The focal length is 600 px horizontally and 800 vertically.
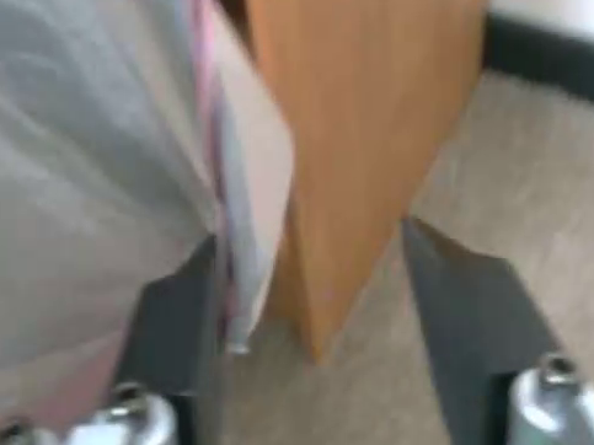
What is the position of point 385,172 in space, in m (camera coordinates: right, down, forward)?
(0.076, -0.032, 0.522)

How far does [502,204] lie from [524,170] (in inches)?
1.63

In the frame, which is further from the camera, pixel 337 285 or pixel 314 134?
pixel 337 285

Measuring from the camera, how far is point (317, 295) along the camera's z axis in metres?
0.48

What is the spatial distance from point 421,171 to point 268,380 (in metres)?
0.22

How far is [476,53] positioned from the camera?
645 mm

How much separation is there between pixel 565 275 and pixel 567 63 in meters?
0.19

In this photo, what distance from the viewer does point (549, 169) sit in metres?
0.59

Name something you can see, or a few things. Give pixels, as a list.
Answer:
- trash can (260, 160)

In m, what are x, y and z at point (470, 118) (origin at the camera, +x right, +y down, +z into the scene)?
(0.183, -0.083, 0.641)

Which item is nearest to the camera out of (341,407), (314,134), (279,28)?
(279,28)

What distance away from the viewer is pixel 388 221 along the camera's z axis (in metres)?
0.55

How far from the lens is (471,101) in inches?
25.75

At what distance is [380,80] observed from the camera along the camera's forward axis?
1.537 ft

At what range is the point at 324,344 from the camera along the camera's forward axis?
510mm

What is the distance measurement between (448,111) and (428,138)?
4.3cm

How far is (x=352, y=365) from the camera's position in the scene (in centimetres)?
50.6

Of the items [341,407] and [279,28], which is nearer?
[279,28]
